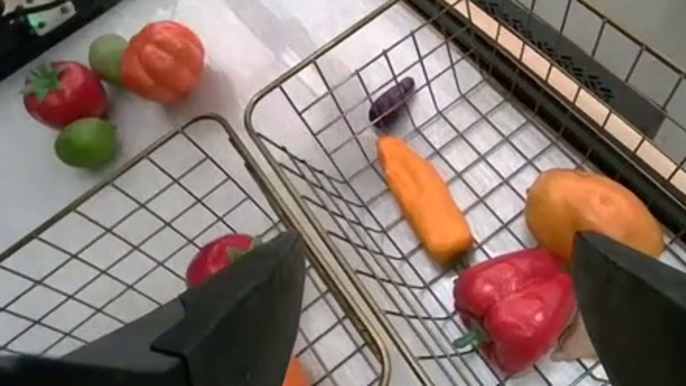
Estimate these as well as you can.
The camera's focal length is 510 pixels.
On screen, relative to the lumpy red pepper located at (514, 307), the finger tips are higher.
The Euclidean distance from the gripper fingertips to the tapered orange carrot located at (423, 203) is 27.0 centimeters.
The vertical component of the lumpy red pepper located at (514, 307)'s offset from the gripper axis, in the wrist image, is 13.1 centimeters down.
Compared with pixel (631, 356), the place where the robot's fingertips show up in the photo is higher.
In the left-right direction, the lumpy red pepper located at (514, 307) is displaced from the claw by 6.2 centimeters right.
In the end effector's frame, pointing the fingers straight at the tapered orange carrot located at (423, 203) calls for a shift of 1.2 centimeters right and 10.0 centimeters down.
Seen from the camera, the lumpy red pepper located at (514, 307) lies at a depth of 30.9 centimeters.
